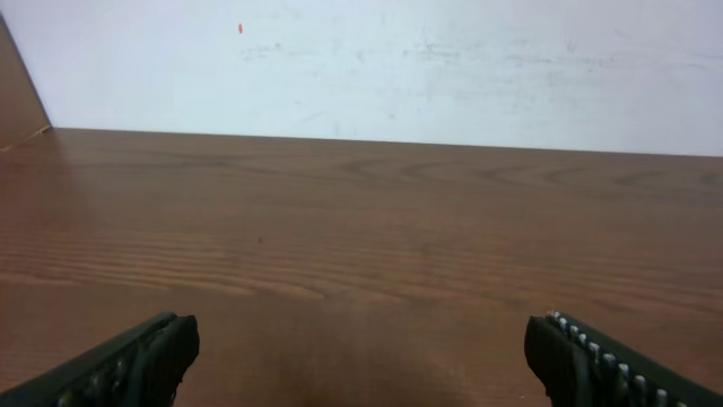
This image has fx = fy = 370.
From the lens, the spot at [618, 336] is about 29.7 centimeters away.
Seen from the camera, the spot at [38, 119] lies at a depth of 59.5 centimeters.
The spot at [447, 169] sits 53.8 centimeters from the camera.
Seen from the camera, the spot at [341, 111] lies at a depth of 59.0 centimeters.
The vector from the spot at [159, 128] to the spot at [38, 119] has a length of 19.0 centimeters.
